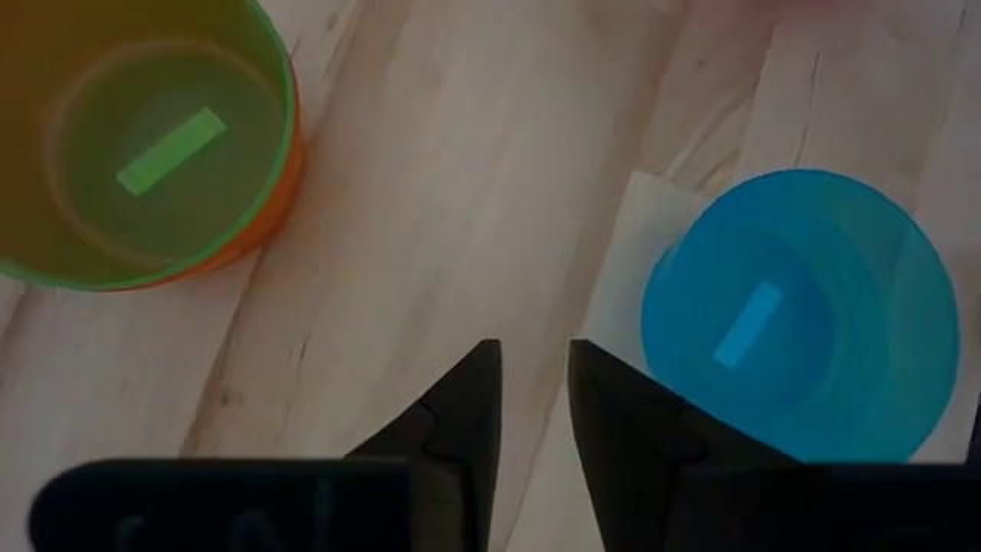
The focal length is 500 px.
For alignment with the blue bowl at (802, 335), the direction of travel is right.
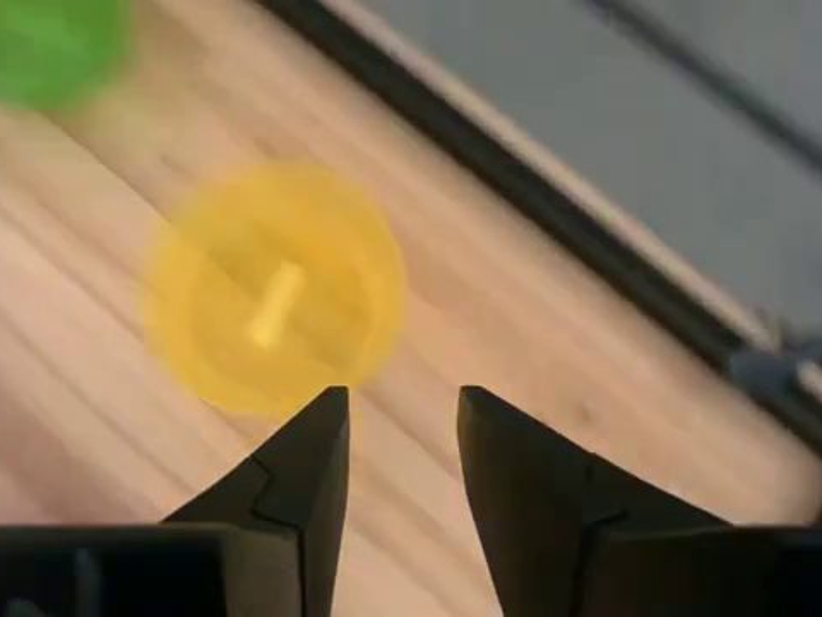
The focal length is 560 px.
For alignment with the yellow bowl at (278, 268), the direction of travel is left.
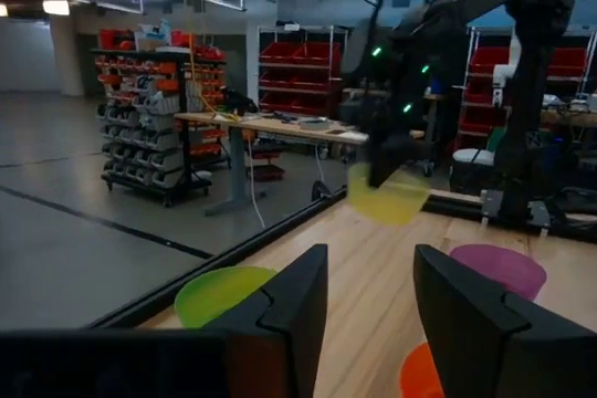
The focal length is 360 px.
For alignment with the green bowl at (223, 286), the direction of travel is left.
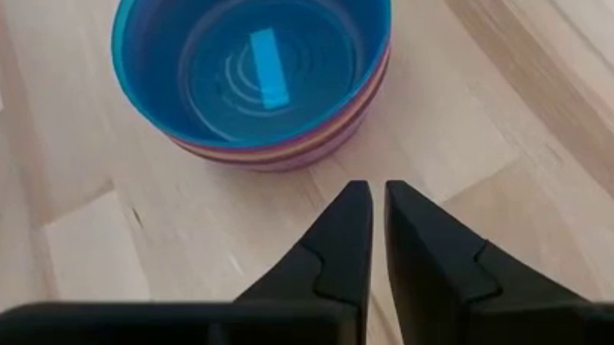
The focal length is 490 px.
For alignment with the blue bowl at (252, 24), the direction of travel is left.
